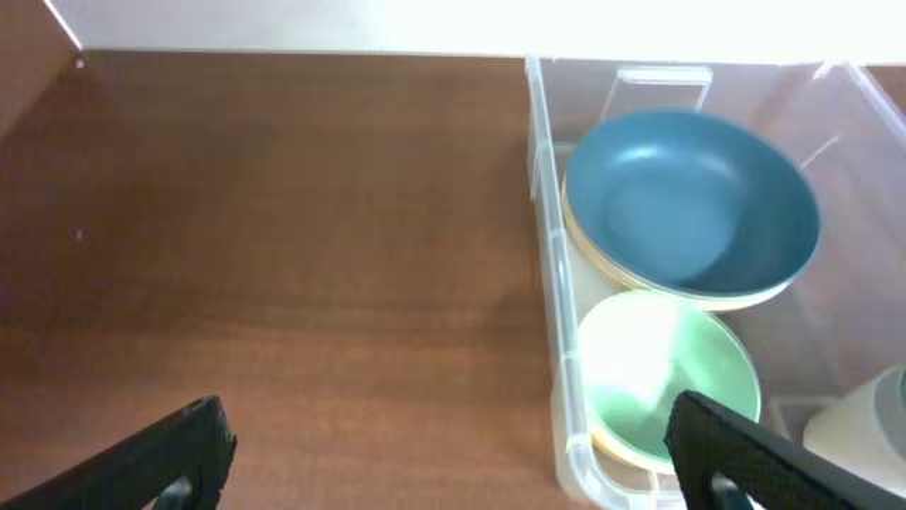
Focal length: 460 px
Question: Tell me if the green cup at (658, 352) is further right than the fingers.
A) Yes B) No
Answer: A

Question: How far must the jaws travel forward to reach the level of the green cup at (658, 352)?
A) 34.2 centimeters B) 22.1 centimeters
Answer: B

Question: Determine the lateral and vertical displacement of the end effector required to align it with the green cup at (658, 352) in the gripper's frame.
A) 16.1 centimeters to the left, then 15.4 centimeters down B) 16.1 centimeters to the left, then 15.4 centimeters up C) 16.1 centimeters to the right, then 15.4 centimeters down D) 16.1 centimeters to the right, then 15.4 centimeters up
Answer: C

